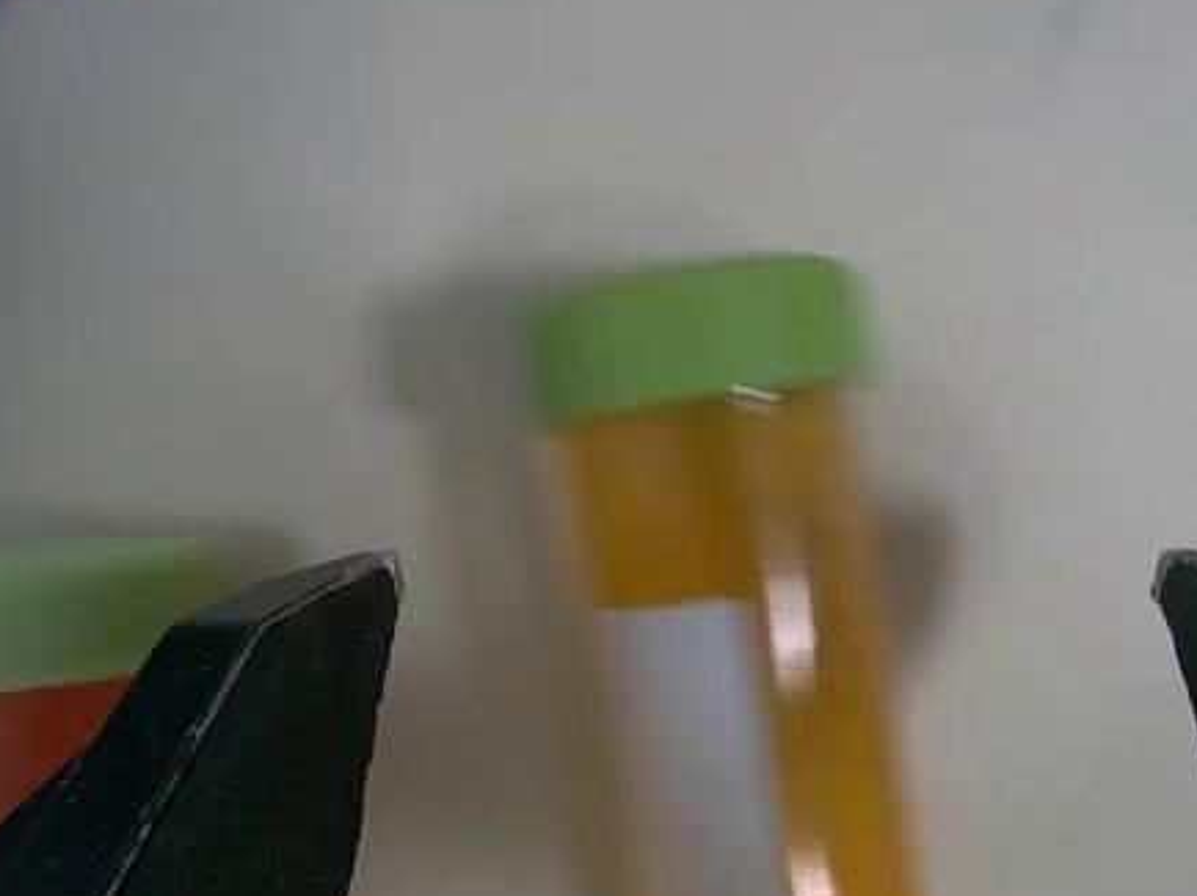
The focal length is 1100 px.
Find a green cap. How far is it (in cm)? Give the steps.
Pixel: (666, 334)
Endpoints: (537, 354), (865, 307)
Size in the image = sqrt((865 - 537)^2 + (354 - 307)^2) = 331 px
Real size: about 3.2 cm
Distance = focal length * real size / size in the image = 1100 * 3.2 / 331 = 10.6 cm
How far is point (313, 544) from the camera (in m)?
0.12
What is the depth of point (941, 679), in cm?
12.0
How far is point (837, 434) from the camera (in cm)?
10.6
